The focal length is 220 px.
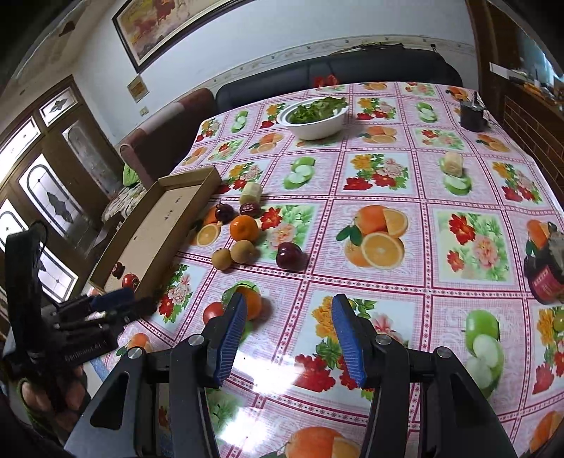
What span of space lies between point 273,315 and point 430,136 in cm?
40.8

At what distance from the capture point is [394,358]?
64mm

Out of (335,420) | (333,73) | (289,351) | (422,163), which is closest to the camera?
(335,420)

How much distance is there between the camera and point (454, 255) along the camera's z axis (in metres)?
0.177

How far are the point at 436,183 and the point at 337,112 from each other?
0.781 ft

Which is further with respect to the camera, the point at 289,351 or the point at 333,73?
the point at 333,73

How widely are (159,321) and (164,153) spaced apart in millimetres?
1467

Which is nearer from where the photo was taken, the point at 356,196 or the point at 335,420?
the point at 335,420

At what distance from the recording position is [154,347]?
0.213m

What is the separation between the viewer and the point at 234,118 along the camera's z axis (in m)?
0.556

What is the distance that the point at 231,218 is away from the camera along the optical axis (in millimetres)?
319

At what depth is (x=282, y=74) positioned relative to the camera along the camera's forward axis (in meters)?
1.204

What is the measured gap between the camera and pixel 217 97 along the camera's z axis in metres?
1.440

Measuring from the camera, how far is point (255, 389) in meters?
0.159

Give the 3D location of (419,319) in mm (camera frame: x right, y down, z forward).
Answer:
(115, 67, 155)

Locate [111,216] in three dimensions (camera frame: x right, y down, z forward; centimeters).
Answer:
(-194.8, -29.5, 180.7)

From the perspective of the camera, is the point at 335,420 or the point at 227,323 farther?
the point at 335,420

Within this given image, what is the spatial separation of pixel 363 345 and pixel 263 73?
182.5 cm

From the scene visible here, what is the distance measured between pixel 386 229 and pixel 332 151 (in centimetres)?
19.8

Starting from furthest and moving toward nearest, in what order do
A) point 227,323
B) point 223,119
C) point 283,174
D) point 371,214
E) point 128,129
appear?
point 128,129
point 223,119
point 283,174
point 371,214
point 227,323

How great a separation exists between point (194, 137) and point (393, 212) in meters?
1.741

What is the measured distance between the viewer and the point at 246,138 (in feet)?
1.664

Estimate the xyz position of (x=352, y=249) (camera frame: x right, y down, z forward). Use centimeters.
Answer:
(6.9, 0.7, 22.5)
